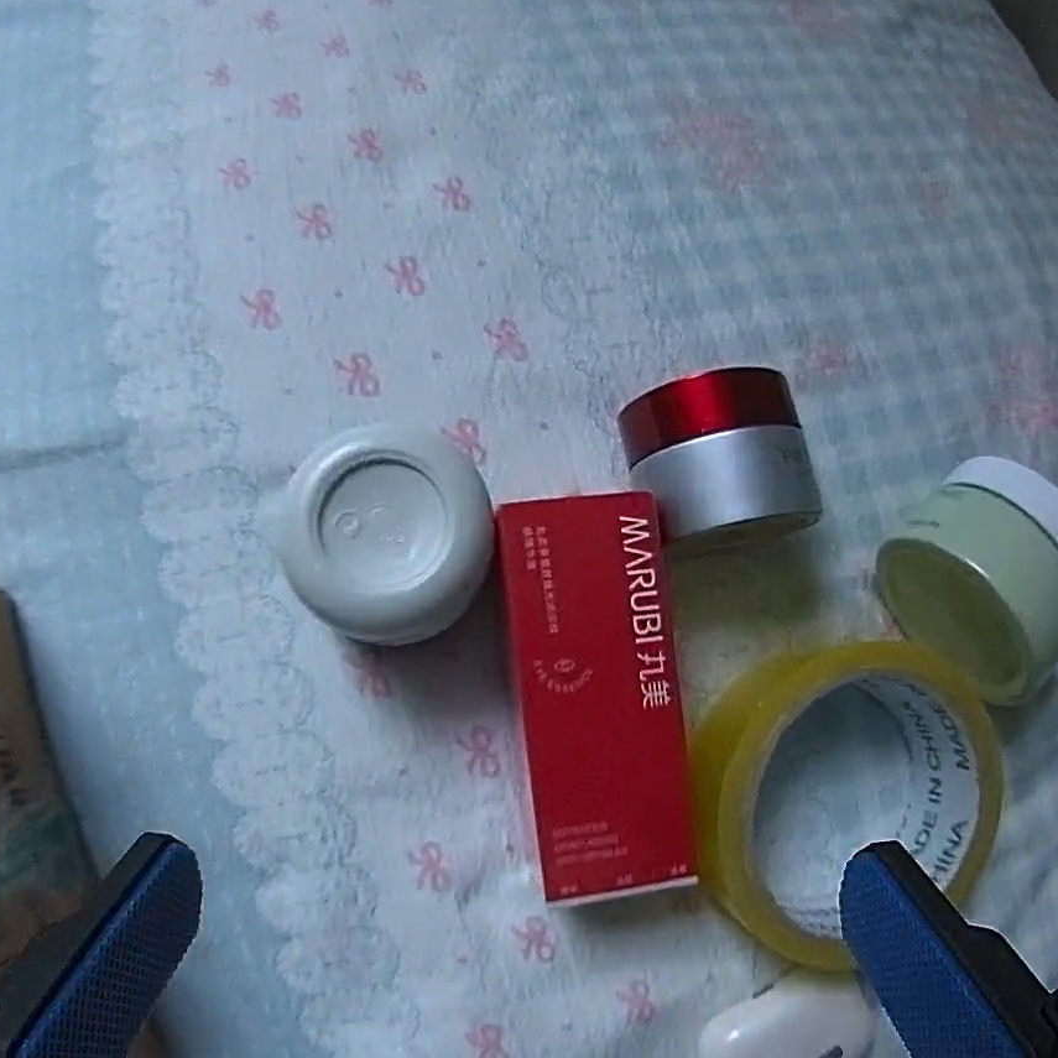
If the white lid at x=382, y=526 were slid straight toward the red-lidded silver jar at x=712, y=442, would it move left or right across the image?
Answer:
Right
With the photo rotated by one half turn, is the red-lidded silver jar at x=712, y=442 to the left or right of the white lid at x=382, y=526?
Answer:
Left
